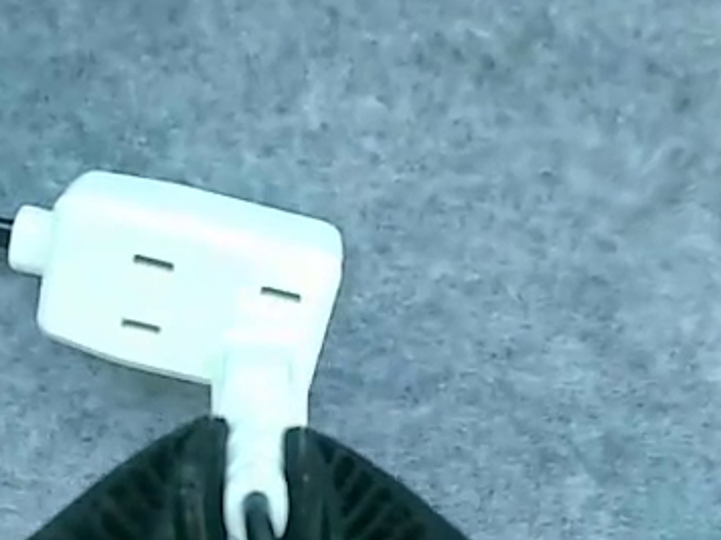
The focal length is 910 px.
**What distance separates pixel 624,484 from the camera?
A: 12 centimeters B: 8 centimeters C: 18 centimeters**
C

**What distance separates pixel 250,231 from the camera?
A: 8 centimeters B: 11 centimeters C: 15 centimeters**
C

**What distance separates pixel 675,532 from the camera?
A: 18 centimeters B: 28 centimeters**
A

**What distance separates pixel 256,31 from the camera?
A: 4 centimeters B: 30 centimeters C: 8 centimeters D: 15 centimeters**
D

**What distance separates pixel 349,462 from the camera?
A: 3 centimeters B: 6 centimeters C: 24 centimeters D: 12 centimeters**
D

